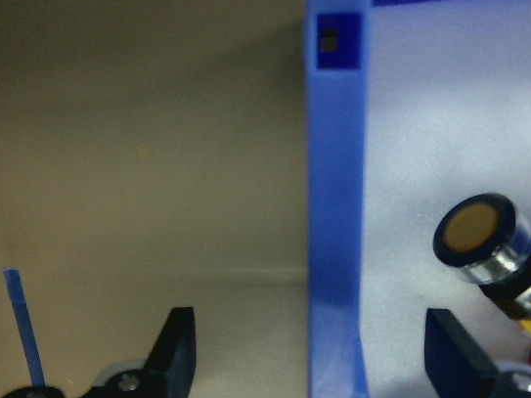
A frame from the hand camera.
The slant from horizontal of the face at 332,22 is 26 deg.
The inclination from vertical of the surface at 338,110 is 86 deg.
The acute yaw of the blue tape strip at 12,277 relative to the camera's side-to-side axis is 86 deg.
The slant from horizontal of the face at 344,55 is 26 deg.
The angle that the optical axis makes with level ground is 70 deg.
